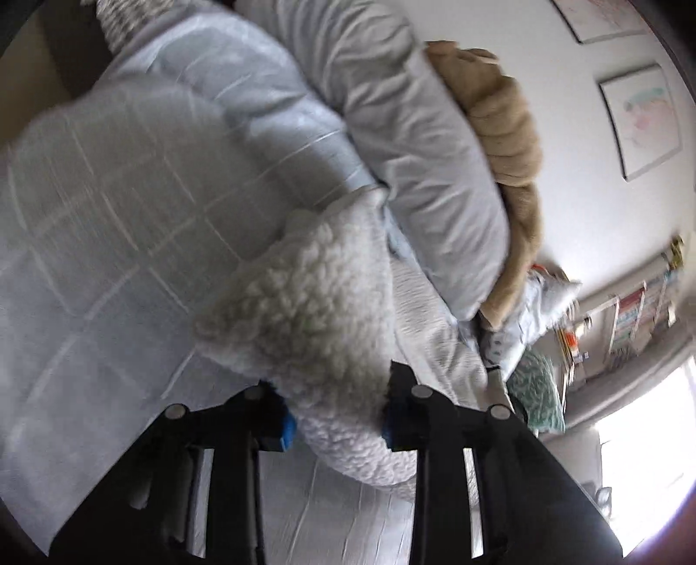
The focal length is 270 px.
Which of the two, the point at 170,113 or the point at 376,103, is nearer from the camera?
the point at 170,113

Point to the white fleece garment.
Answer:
(322,313)

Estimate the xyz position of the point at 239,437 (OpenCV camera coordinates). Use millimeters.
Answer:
(-27, 44, 60)

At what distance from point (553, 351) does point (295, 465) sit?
62.39 inches

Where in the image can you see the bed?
(109,217)

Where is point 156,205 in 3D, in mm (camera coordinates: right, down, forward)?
(-137, -54, 164)

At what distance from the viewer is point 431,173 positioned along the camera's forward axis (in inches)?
15.81

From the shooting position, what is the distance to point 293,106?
0.962 ft

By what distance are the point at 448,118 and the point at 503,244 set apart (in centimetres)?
28.2

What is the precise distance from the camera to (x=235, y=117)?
254 millimetres

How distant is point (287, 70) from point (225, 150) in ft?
0.689

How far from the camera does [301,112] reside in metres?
0.303

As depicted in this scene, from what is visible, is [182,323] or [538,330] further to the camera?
[538,330]

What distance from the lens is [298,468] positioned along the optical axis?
15.3cm

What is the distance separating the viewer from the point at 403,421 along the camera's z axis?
0.073 metres

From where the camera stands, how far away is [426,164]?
1.303ft

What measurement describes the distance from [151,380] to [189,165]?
17.8 cm

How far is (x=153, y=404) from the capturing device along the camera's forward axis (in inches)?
4.54

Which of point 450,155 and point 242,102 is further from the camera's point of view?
point 450,155
